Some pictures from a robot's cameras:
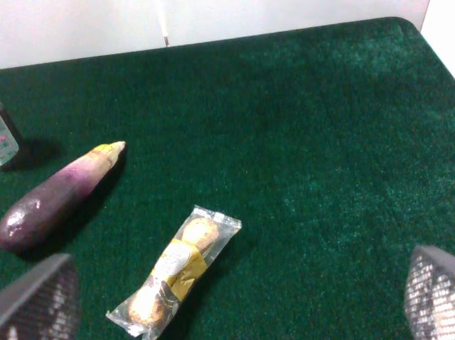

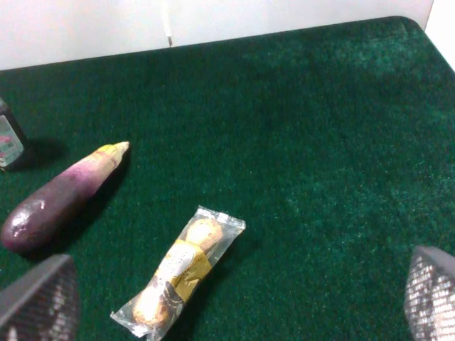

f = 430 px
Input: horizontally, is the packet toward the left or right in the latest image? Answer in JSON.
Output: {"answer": "left"}
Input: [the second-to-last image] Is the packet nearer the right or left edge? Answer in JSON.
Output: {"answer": "left"}
